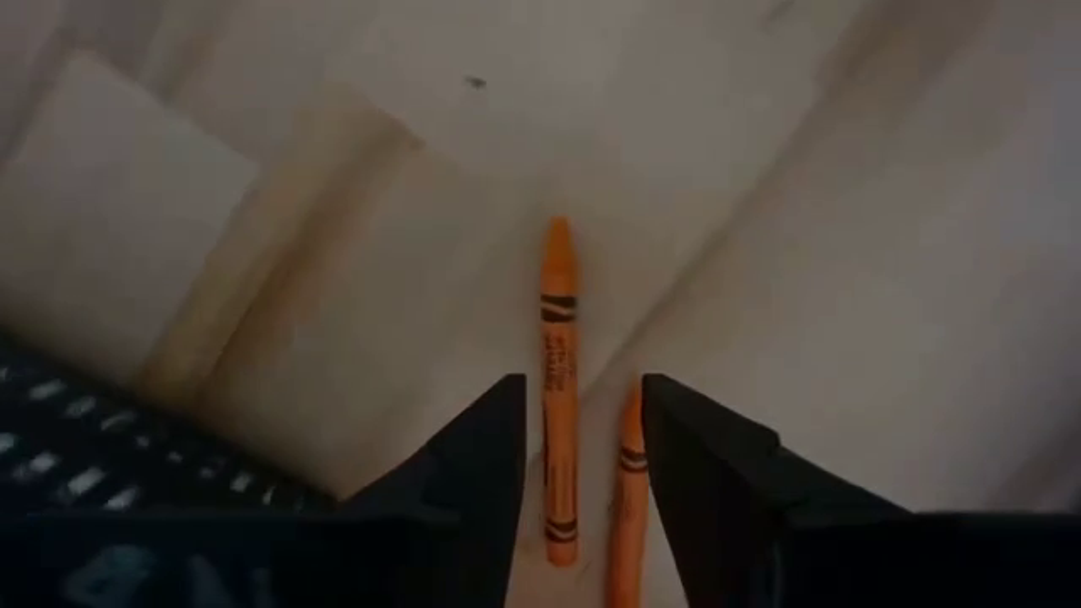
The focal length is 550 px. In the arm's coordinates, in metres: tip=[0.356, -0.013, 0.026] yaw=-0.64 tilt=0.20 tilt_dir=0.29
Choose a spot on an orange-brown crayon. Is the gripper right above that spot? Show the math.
Orange-brown crayon: pixel (561, 264)
Going straight down, the gripper lands at: (575, 370)
Error right in the image ≈ -0.003 m
Error up in the image ≈ 0.026 m
Image right, in the arm's axes = (cos(yaw), sin(yaw)) = (cos(-0.64), sin(-0.64)) = (0.802, -0.597)
Image up, in the arm's axes = (-sin(yaw), cos(yaw)) = (0.597, 0.802)
Move = error right · image right + error up · image up = -0.003 · (0.802, -0.597) + 0.026 · (0.597, 0.802) = (0.013, 0.023) m
Target = tip + move = (0.356, -0.013) + (0.013, 0.023) = (0.369, 0.010) m
Distance to move = √(0.013² + 0.023²) = 0.026 m
Lined up (within 0.02 m)? 0.026 ≥ 0.02, so no
